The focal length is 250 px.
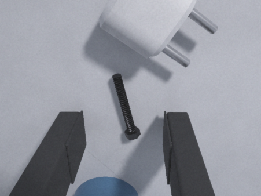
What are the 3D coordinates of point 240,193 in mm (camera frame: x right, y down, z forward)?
(76, 66, 173)

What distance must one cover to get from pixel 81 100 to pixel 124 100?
0.025m

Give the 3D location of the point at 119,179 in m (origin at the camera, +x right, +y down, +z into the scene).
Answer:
(-0.007, 0.053, 0.167)

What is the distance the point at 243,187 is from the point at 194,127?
2.43 inches

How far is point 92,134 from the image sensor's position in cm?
15.2

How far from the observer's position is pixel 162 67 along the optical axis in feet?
0.434

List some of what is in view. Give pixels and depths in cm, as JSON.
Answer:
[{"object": "plug", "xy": [152, 8], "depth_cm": 9.7}, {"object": "bolt", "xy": [125, 108], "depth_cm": 13.7}]

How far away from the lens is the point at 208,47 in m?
0.127

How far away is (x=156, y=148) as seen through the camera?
0.513 ft

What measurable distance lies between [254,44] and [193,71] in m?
0.033

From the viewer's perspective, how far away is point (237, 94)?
13.9cm

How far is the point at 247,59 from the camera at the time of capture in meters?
0.130

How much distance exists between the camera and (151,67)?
0.435ft

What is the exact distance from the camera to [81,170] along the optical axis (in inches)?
6.48

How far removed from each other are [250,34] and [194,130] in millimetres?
61
